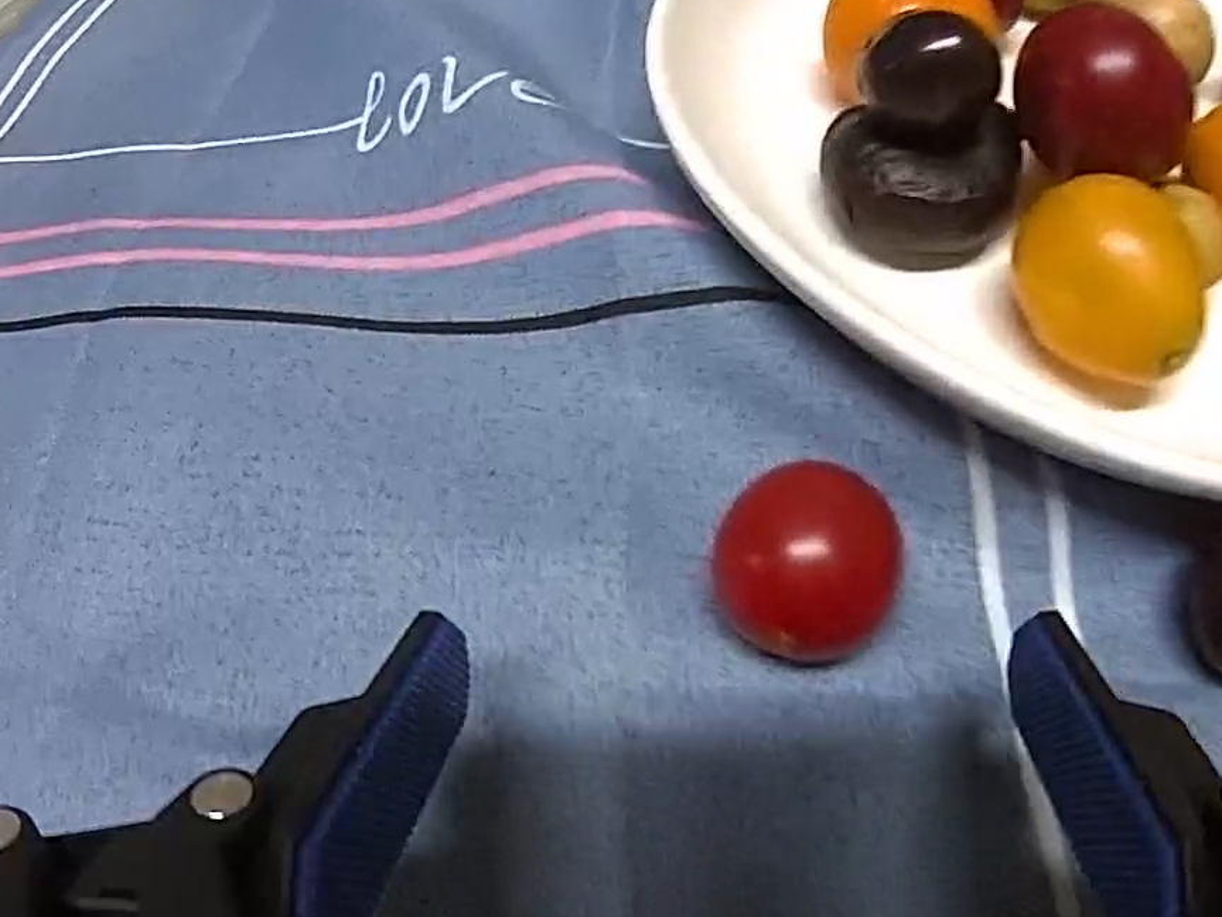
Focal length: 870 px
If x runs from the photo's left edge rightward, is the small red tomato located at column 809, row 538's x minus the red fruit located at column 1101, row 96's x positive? No.
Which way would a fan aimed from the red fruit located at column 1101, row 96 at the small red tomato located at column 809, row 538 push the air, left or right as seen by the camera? Left.
